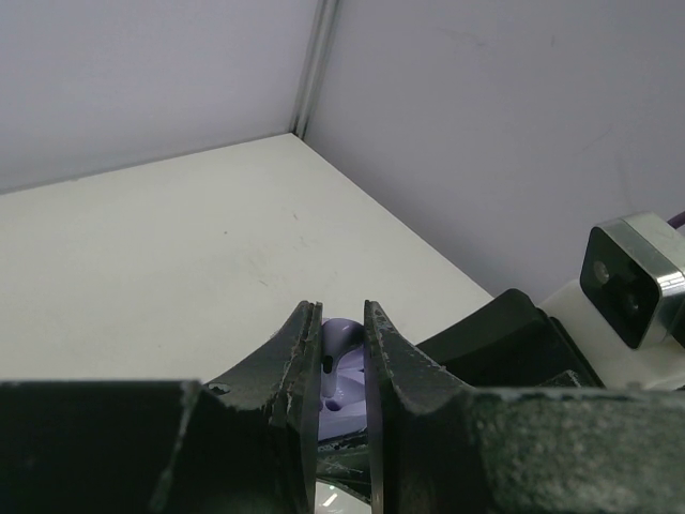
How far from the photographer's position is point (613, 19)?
47.6 cm

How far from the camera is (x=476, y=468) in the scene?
0.033 m

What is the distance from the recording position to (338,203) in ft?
2.339

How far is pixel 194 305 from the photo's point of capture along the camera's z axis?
49.0cm

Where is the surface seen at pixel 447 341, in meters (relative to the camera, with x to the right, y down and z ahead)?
(0.048, 0.037, 0.194)

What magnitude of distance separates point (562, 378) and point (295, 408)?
12.2cm

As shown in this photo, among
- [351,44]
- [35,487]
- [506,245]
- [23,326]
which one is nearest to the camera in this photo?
[35,487]

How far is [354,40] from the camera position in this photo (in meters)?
0.714

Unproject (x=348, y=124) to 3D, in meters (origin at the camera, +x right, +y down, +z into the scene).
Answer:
(0.010, -0.256, 0.787)

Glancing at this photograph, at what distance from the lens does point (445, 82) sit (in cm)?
63.5

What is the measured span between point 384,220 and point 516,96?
0.888ft

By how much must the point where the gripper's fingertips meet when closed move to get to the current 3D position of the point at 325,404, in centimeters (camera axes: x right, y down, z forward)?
(-0.7, 3.6, 1.0)

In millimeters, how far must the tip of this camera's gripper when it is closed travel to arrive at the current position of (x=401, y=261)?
511

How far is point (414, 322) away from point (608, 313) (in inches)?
15.63

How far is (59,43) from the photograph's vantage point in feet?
1.582

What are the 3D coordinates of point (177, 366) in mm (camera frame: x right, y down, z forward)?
(-171, 109, 432)

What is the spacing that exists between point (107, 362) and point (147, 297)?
0.089m

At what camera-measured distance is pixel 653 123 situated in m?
0.485

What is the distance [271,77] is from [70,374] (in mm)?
567

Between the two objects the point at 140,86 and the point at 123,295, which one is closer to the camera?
the point at 123,295

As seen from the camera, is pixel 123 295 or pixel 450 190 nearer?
pixel 123 295

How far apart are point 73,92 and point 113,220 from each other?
0.167 meters

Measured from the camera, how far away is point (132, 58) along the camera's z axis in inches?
21.65

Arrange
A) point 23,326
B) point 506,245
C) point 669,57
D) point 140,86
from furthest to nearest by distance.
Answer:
point 506,245
point 140,86
point 669,57
point 23,326

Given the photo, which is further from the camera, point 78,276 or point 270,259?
point 270,259

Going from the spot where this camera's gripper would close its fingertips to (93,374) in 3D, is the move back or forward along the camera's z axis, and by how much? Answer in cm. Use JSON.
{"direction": "forward", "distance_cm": 25.2}

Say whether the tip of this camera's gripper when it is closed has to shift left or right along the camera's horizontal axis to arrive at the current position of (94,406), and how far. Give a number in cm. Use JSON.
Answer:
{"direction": "left", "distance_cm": 2.0}
